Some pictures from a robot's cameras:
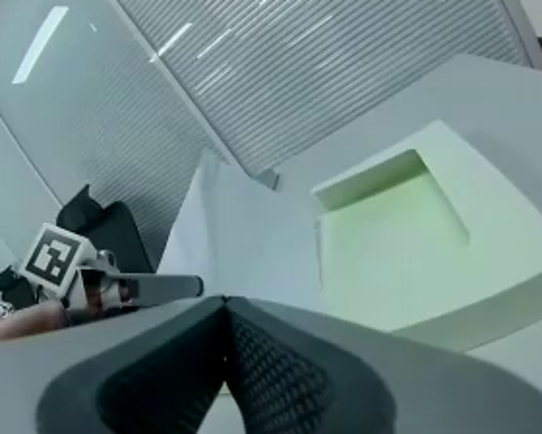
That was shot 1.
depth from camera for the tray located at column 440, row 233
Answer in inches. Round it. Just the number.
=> 13
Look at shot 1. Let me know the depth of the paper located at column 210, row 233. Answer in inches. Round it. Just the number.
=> 14
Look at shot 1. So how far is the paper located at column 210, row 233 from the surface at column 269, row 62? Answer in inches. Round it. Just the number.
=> 31
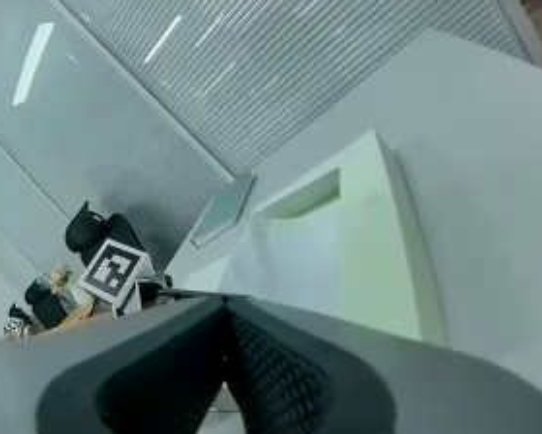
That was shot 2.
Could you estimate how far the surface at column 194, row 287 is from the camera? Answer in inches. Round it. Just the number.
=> 25
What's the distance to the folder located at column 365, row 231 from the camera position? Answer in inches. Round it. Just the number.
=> 10
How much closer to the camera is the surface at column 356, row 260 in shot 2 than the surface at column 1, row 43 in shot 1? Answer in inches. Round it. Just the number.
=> 31
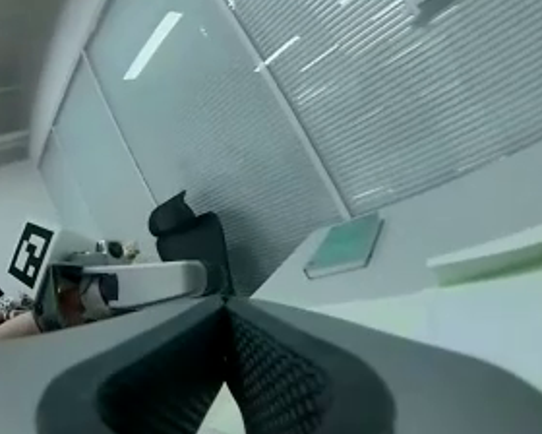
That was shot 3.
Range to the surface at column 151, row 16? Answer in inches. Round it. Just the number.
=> 47
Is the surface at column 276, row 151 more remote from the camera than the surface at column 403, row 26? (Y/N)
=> Y
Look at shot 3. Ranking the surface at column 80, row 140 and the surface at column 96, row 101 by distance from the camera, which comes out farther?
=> surface at column 80, row 140
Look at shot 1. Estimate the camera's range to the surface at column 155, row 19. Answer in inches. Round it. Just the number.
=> 35
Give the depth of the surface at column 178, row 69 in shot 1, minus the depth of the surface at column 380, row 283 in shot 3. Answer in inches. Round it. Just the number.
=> 14
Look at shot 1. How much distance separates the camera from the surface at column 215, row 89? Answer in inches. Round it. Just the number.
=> 39
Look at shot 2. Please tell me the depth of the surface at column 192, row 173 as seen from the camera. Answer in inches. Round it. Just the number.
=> 47
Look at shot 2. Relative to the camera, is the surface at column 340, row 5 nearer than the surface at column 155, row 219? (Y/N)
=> Y
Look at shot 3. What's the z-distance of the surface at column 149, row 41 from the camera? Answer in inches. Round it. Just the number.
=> 50
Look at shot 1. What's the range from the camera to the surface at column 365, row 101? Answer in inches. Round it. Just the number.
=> 37
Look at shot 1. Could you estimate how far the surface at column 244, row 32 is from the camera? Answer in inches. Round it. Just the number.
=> 34
